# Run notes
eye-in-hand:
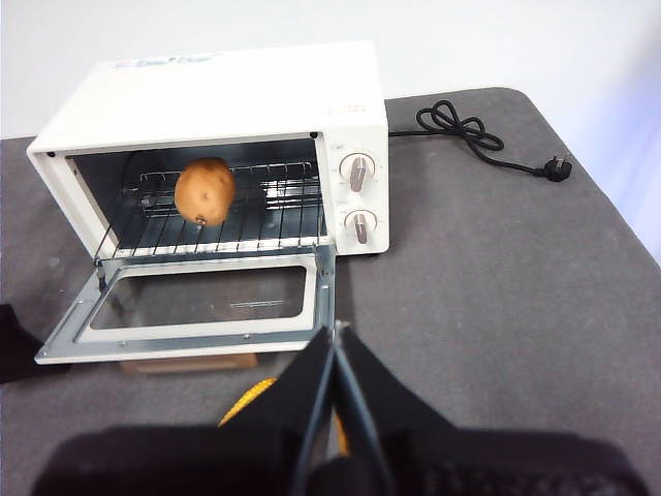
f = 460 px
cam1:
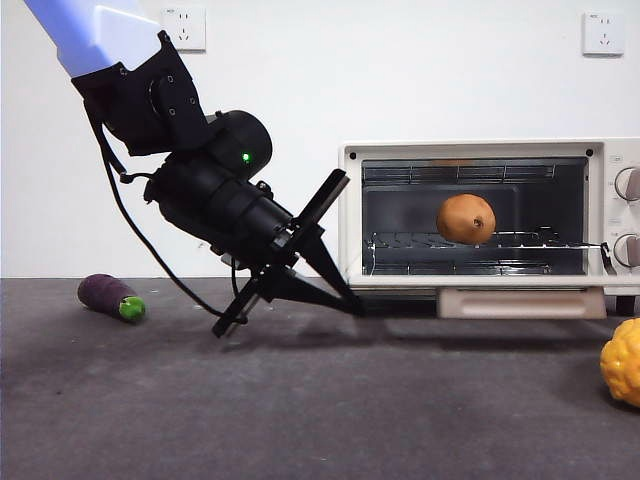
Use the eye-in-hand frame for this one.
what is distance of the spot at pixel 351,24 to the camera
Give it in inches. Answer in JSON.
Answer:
{"answer_in": 31.7}
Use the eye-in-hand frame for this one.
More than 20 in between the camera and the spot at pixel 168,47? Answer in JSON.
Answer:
{"answer": true}
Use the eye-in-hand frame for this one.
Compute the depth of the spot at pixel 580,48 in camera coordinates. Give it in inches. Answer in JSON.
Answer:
{"answer_in": 33.8}
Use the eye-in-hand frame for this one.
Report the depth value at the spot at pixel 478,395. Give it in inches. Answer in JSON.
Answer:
{"answer_in": 17.9}
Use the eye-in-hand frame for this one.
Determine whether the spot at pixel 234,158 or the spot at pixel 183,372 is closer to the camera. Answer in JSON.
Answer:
{"answer": "spot at pixel 183,372"}
